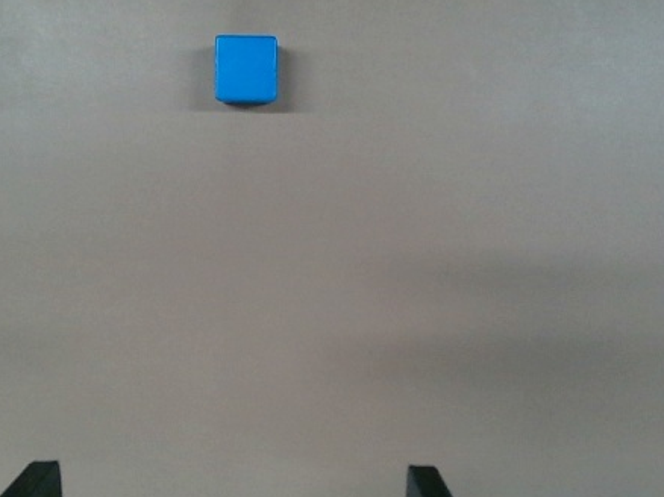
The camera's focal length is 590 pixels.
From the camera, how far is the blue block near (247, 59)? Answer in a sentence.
From the lens, the blue block near (247, 59) is about 45.9 centimetres away.

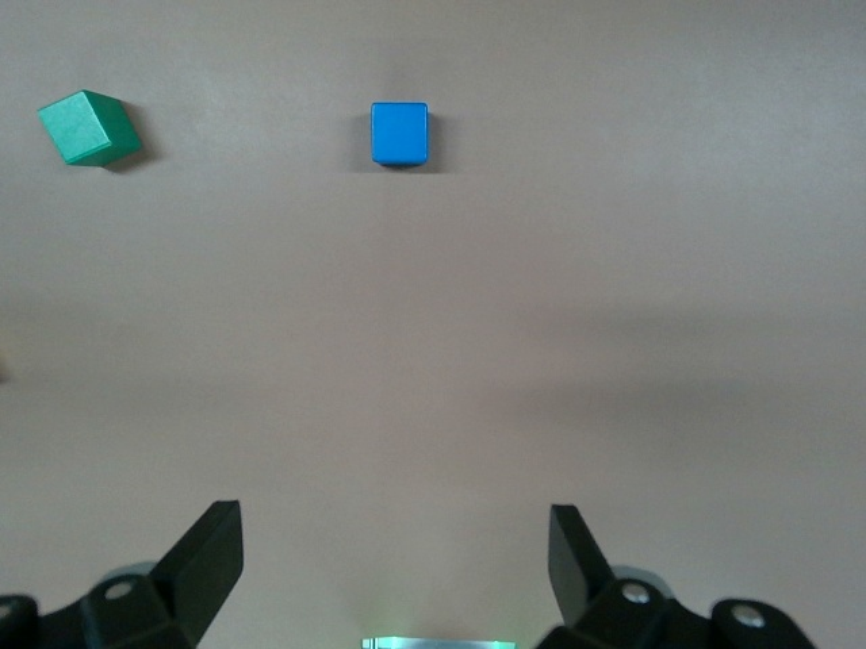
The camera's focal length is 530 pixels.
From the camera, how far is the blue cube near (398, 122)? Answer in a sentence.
From the lens, the blue cube near (398, 122) is about 45.1 centimetres away.

